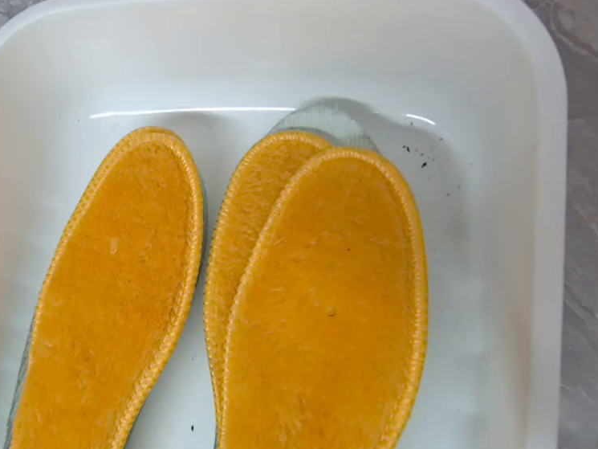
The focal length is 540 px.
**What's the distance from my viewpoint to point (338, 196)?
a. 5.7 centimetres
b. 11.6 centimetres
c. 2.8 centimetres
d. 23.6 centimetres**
d.

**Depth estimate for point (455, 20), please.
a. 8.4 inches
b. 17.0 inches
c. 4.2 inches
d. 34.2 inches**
a.

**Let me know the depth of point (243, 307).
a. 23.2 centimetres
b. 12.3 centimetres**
a.

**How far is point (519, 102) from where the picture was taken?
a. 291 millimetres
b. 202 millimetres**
b.

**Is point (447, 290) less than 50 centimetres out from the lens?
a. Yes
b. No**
a.

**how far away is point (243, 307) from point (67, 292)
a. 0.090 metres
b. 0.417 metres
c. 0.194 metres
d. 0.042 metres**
a.

